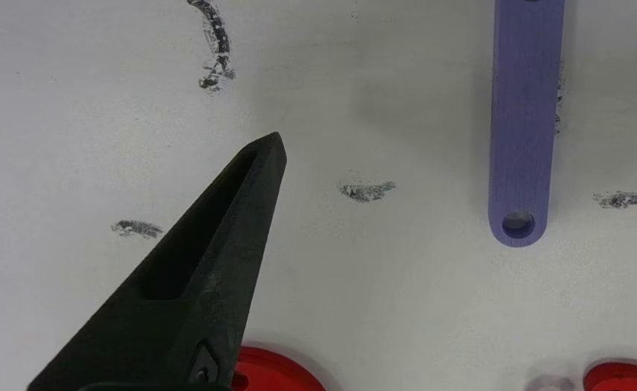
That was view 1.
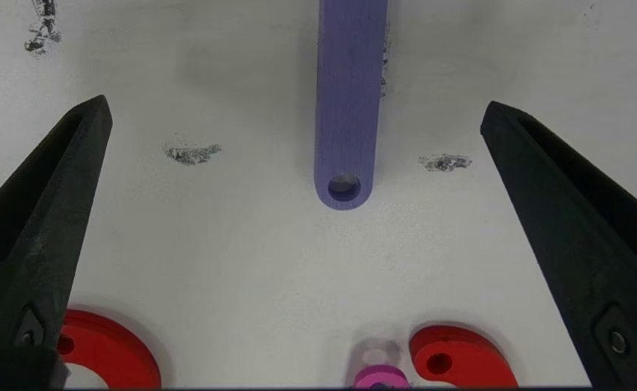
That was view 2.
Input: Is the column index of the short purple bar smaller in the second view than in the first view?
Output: yes
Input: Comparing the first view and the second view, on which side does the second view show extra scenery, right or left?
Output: right
